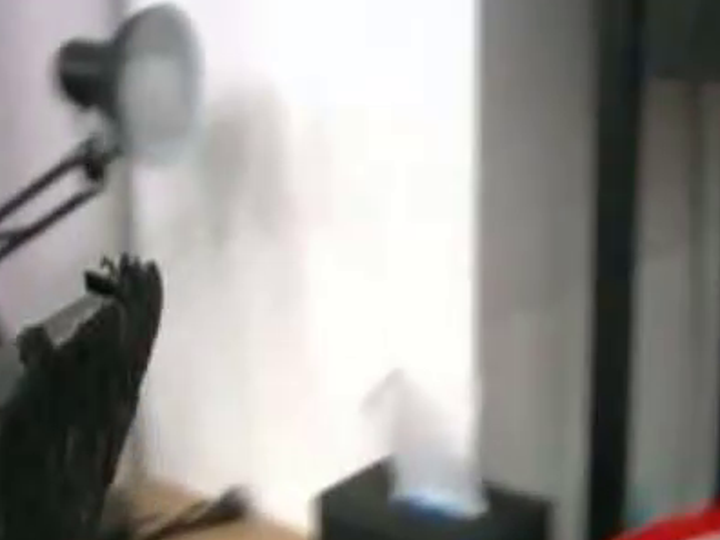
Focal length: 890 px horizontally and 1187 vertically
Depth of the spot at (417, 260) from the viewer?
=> 93.8 centimeters
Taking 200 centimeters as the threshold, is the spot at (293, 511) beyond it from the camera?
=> no
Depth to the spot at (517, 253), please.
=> 95.4 centimeters
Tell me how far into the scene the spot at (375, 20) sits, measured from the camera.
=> 94.4 centimeters
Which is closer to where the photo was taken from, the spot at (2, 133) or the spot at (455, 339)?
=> the spot at (455, 339)
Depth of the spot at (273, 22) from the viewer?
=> 103.4 centimeters
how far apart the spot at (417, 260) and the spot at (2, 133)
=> 66.7 centimeters
